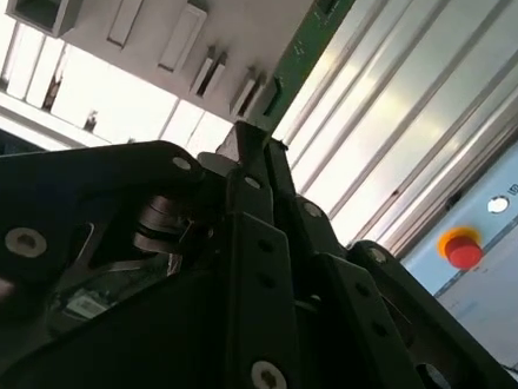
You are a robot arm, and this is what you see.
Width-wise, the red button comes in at 3 centimeters.
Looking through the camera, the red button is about 40 centimeters away.
